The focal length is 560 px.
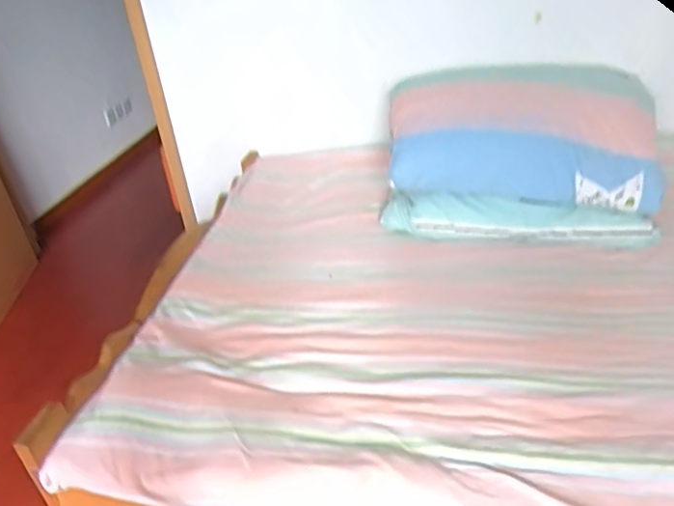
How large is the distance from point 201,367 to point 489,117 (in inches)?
32.44

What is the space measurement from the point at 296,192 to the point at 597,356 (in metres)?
1.041

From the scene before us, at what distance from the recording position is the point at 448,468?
88.1 cm

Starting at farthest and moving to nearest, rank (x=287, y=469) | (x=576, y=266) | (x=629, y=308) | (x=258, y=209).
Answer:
(x=258, y=209) → (x=576, y=266) → (x=629, y=308) → (x=287, y=469)

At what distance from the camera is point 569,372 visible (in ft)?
3.497

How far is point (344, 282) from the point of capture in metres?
1.366

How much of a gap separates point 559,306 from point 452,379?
35.4cm

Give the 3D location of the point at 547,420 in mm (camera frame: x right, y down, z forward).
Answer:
(349, 279, 950)

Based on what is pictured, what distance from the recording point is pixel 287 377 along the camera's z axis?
42.59 inches

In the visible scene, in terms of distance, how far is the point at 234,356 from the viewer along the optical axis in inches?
44.53

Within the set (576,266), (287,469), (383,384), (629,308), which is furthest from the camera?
(576,266)

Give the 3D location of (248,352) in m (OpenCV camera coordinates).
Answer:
(-0.183, 0.205, 1.146)

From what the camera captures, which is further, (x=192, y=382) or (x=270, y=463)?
(x=192, y=382)

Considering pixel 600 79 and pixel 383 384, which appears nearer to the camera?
pixel 383 384

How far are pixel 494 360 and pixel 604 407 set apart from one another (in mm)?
210

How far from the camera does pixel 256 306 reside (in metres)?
1.273

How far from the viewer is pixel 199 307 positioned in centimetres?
127.9

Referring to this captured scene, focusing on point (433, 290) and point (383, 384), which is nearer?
point (383, 384)

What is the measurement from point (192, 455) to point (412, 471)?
14.43 inches

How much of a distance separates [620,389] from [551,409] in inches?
5.53

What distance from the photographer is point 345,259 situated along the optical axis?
1.440 metres

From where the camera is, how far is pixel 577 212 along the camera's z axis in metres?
1.352

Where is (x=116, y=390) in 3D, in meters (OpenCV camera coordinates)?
(-0.417, 0.259, 1.041)
